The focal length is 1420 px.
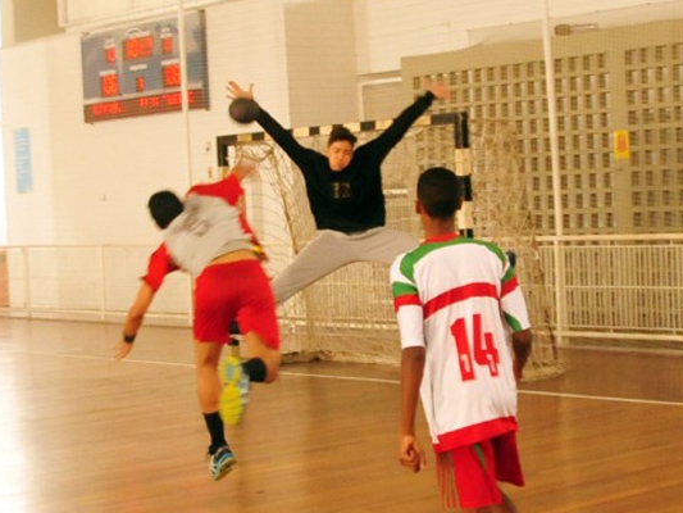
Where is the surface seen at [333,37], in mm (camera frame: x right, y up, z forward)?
(-93, 2653, 17203)

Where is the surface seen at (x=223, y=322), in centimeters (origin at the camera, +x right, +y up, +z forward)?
(-67, -38, 809)

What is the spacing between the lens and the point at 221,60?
1783 cm

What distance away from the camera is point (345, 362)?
1322cm

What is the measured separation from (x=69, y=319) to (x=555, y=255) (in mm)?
9031

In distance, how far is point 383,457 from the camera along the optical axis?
27.0 feet

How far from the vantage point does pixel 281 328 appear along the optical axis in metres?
15.0

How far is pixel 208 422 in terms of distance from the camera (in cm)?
787

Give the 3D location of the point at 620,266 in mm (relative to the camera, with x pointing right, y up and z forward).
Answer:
(2611, -90, 13243)

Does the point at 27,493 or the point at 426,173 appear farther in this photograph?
the point at 27,493

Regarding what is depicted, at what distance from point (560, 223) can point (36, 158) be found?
10320 millimetres

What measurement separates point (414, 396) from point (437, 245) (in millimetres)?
521

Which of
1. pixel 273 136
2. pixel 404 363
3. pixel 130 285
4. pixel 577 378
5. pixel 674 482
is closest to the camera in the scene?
pixel 404 363

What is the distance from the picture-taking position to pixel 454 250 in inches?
190

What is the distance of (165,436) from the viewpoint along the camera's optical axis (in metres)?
9.45

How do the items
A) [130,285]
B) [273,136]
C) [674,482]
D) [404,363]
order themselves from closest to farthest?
[404,363], [674,482], [273,136], [130,285]

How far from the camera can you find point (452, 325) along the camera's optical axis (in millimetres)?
4817

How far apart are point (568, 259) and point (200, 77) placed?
6.37m

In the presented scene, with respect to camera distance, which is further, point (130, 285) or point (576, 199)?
point (130, 285)

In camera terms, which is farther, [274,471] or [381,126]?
[381,126]

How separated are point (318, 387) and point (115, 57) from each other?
30.1 ft

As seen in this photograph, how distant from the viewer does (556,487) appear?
281 inches

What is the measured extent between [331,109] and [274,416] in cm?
769
